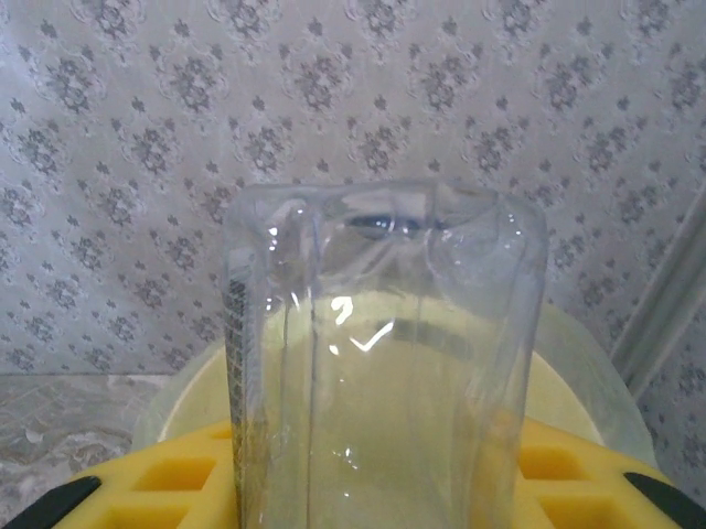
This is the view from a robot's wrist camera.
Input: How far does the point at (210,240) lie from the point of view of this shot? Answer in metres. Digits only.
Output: 0.508
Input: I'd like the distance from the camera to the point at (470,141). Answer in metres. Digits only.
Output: 0.435
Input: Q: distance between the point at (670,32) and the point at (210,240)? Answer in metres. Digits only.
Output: 0.497
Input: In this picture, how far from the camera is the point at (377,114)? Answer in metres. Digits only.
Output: 0.418
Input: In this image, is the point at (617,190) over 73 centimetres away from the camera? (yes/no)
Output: No
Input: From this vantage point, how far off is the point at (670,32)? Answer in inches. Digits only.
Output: 14.7
